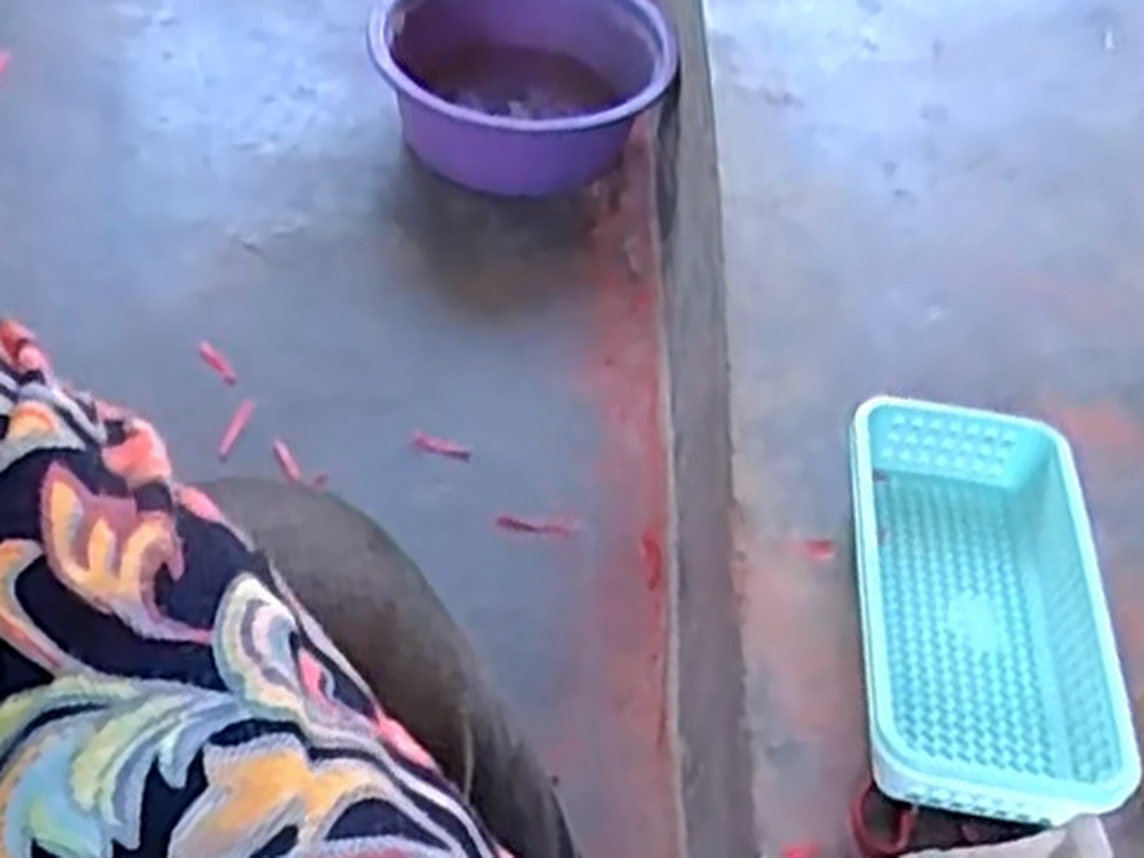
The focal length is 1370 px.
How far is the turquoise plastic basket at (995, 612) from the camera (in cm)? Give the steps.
Edges: (979, 409), (1009, 823)
Actual size ≈ 23.3 cm
Apparent size = √((1009 − 979)² + (823 − 409)²) = 415 px
Distance from the camera = focal length × actual size ÷ apparent size = 1370 × 23.3 ÷ 415 = 76.9 cm
